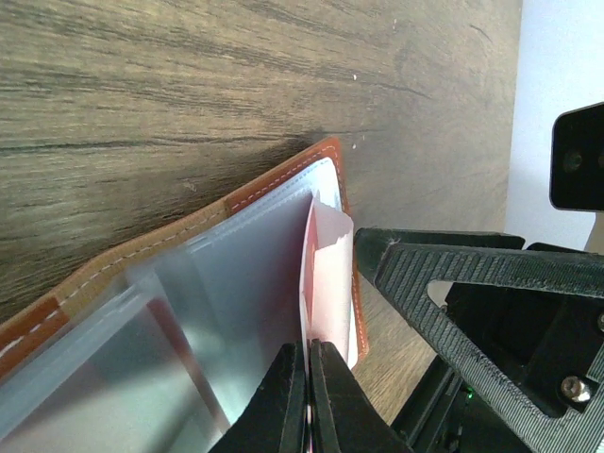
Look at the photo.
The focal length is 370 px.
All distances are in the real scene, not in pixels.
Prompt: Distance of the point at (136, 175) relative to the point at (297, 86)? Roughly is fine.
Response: About 0.06m.

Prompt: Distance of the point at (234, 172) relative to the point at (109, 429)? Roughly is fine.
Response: About 0.07m.

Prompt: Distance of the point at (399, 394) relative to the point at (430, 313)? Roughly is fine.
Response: About 0.15m.

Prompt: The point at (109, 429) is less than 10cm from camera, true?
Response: Yes.

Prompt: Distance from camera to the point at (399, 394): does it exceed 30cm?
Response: No.

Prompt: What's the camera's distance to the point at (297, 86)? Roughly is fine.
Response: Approximately 0.12m.

